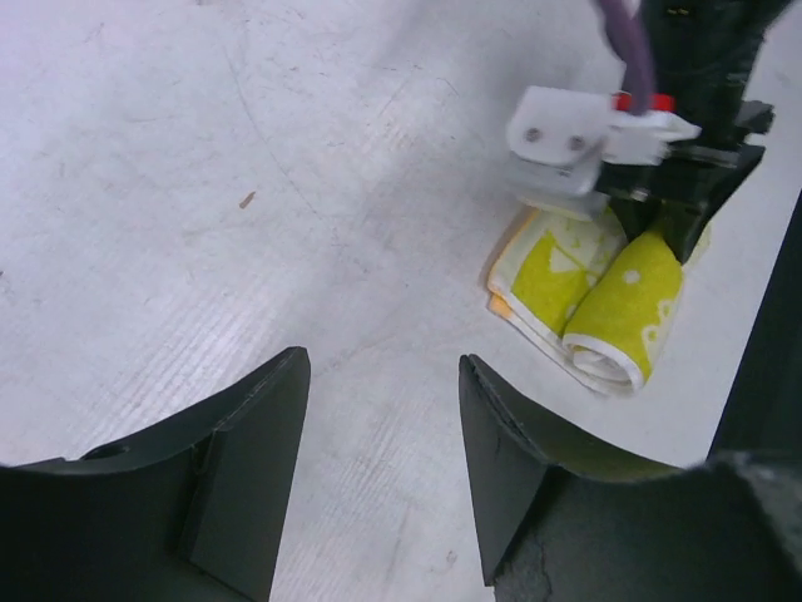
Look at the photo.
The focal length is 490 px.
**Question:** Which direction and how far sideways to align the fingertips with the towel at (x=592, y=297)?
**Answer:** 125 mm right

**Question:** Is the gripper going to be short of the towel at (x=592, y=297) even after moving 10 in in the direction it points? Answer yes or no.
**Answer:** no

